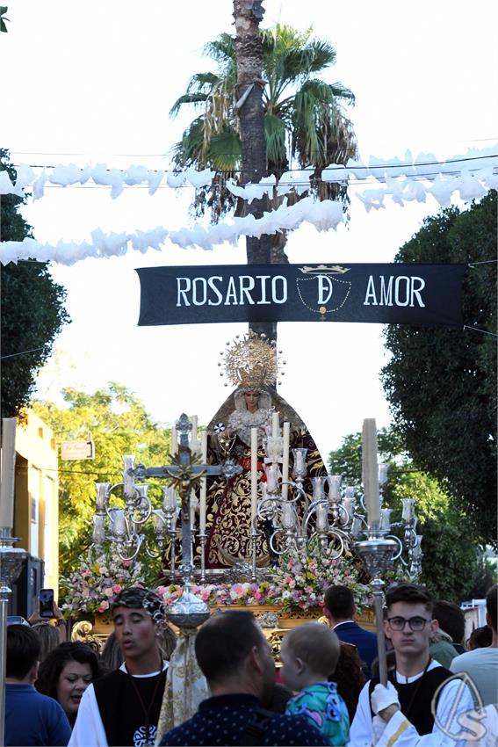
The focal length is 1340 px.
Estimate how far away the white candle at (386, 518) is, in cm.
1028.9
